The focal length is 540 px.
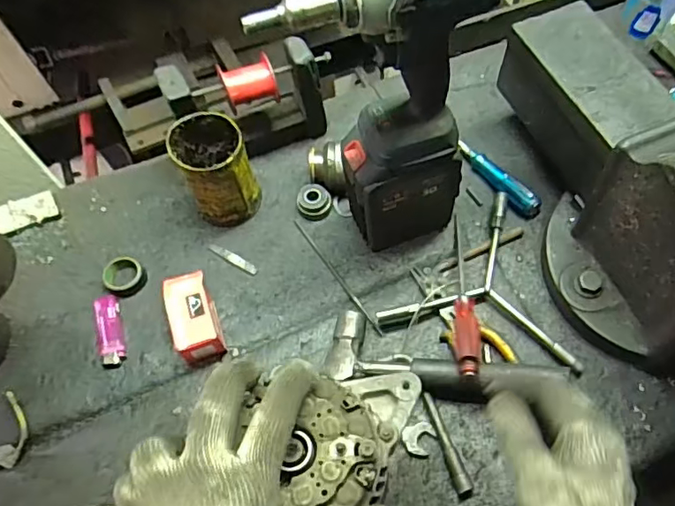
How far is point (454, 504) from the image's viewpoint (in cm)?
51.2

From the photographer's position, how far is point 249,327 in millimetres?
624

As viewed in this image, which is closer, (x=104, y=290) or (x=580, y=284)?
(x=580, y=284)

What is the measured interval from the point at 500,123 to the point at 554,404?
1.608 ft

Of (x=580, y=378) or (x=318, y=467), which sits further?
(x=580, y=378)

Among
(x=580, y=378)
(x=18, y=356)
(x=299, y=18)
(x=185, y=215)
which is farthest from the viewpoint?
(x=185, y=215)

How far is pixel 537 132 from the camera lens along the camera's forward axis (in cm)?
65.3

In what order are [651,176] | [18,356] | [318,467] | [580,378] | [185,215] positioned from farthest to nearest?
[185,215]
[18,356]
[580,378]
[651,176]
[318,467]

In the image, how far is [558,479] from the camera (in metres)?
0.31

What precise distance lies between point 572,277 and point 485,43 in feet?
1.31

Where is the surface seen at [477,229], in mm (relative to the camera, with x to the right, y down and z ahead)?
(176, -29, 661)

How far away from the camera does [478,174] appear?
688mm

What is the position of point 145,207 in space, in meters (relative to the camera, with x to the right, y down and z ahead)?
(-0.224, -0.053, 0.706)

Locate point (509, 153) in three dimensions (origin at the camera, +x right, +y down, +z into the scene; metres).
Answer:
(0.235, -0.135, 0.720)

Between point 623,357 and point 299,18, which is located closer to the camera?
point 299,18

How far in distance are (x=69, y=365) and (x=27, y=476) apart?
0.365 feet

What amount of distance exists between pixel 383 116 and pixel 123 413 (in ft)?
1.31

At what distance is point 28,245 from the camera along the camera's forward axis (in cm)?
69.0

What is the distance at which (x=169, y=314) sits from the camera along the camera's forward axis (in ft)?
1.94

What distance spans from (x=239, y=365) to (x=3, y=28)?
0.91 m

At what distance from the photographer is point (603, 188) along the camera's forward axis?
1.691 ft

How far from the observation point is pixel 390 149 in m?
0.52

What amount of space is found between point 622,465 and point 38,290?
620 millimetres
